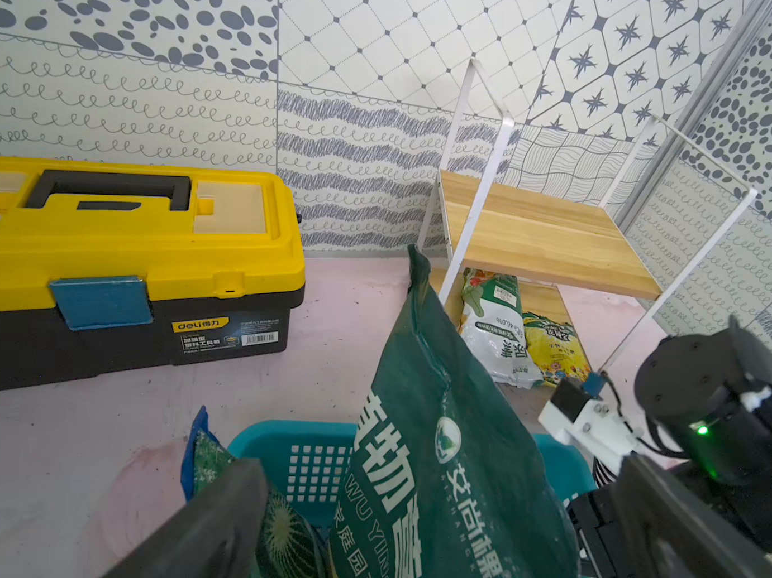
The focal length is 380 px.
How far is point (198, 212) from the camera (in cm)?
40.6
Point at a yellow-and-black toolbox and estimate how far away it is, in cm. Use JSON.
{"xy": [85, 268], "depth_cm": 33.4}
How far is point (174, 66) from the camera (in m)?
0.461
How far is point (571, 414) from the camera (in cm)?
31.6
